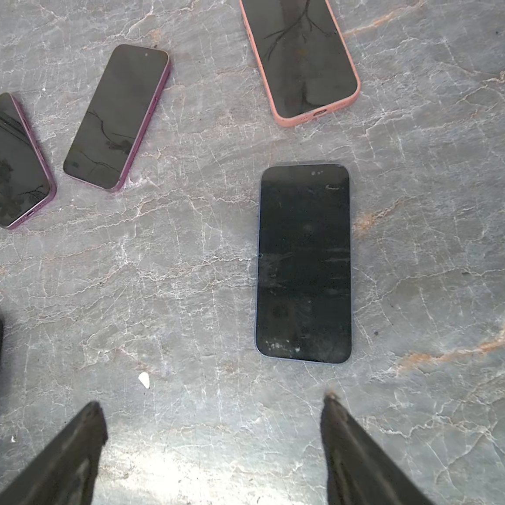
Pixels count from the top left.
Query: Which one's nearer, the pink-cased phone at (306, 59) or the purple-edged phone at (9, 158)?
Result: the pink-cased phone
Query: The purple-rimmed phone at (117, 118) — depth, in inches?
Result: 11.8 inches
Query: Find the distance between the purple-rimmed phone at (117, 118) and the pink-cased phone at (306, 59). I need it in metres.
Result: 0.186 metres
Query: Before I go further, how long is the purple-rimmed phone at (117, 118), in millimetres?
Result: 146 millimetres
